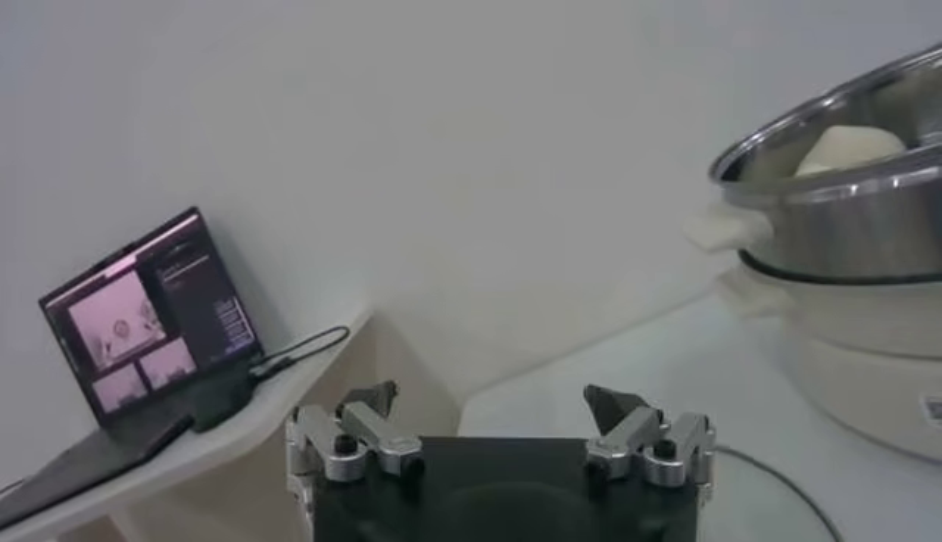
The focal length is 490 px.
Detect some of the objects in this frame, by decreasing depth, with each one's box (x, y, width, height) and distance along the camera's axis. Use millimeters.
black laptop: [0, 208, 263, 321]; 772 mm
white electric steamer pot: [686, 46, 256, 414]; 294 mm
stainless steel steamer basket: [709, 46, 233, 238]; 270 mm

